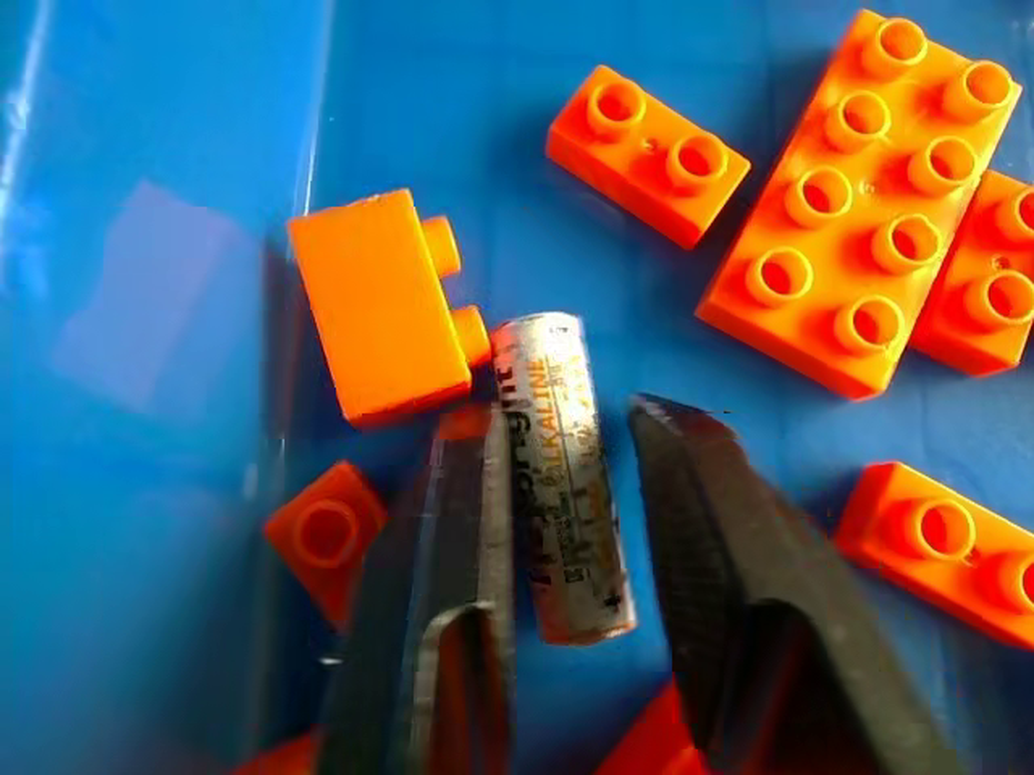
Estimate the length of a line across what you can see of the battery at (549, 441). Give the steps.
Real size ≈ 4.9 cm
Edges: (526, 317), (588, 645)
Size in the image = √((588 − 526)² + (645 − 317)²) = 334 px
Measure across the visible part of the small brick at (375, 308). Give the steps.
Real size ≈ 1.9 cm
Edges: (317, 327), (441, 288)
Size in the image = √((441 − 317)² + (327 − 288)²) = 130 px
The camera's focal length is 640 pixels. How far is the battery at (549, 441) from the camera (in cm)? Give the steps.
Depth = focal length × real size ÷ size in the image = 640 × 4.9 ÷ 334 = 9.4 cm
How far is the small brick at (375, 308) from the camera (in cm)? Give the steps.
Depth = focal length × real size ÷ size in the image = 640 × 1.9 ÷ 130 = 9.4 cm
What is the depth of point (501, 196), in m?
0.12
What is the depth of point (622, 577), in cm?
9.5
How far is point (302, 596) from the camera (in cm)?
9.8
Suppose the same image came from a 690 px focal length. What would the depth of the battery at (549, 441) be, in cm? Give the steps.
Depth = focal length × real size ÷ size in the image = 690 × 4.9 ÷ 334 = 10.1 cm
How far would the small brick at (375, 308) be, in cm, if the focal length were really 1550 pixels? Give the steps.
Depth = focal length × real size ÷ size in the image = 1550 × 1.9 ÷ 130 = 22.7 cm
